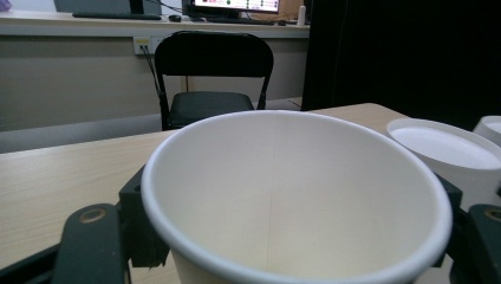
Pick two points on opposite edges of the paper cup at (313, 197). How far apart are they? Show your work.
True size ≈ 7.5 cm
Endpoints: (142, 197), (447, 197)
Apparent size = 447 - 142 = 305 px
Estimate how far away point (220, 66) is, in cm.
96.8
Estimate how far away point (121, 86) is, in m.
1.33
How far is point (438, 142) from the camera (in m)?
0.13
